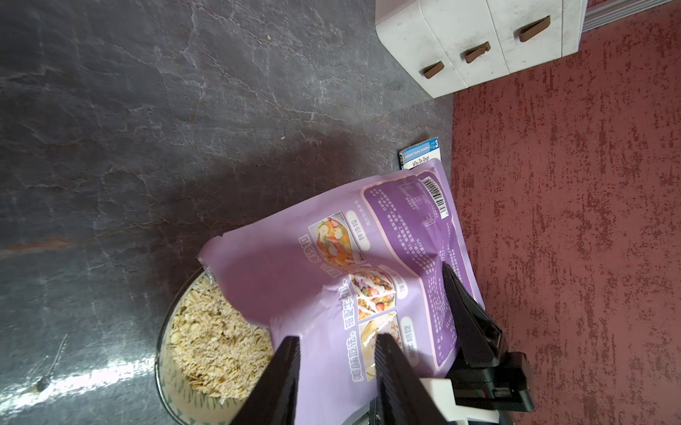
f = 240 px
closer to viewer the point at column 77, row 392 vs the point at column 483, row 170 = point at column 77, row 392
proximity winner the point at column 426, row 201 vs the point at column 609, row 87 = point at column 426, row 201
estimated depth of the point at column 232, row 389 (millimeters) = 171
